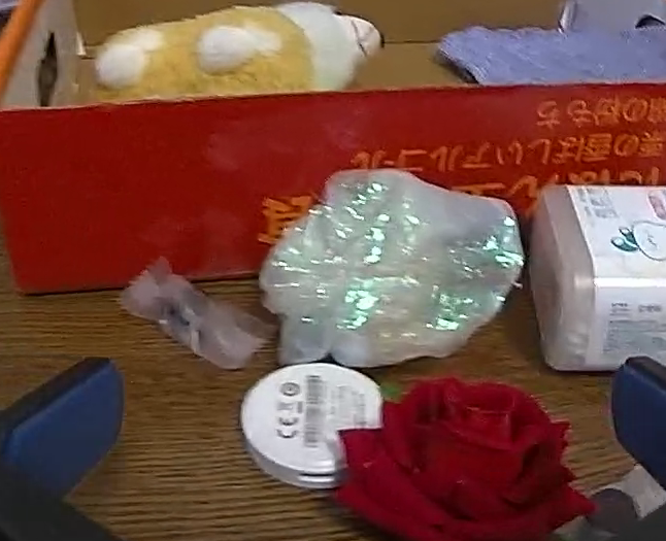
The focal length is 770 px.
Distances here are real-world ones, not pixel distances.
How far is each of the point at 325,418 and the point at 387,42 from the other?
1.022 ft

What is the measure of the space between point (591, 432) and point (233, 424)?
10.3 cm

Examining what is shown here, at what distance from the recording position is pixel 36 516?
7.4 cm

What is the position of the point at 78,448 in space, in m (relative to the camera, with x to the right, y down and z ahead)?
(-0.043, 0.031, 0.123)

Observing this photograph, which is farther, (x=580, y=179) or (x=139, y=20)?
(x=139, y=20)

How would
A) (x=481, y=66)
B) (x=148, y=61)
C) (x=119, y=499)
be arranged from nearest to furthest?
(x=119, y=499) < (x=148, y=61) < (x=481, y=66)

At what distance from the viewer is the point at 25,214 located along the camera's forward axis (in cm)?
23.2

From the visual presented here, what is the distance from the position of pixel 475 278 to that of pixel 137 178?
10.6 centimetres

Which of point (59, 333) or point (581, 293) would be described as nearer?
point (581, 293)

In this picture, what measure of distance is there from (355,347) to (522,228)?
0.318 feet

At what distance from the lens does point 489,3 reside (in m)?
0.453

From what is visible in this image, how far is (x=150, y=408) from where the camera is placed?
218 millimetres

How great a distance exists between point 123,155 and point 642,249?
158 millimetres

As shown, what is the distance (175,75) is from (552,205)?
158 mm

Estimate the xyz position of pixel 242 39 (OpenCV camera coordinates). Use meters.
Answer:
(-0.036, -0.089, 0.288)

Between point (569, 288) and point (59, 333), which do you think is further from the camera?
point (59, 333)

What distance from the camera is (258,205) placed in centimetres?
24.7

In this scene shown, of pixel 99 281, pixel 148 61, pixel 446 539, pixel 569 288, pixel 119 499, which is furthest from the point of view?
pixel 148 61

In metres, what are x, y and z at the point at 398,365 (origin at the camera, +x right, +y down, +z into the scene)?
(0.020, 0.029, 0.236)

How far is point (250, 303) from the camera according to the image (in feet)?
0.846

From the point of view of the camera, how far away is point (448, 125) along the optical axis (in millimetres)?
242

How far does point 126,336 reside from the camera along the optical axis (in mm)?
242

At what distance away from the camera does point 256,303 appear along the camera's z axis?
0.846 feet
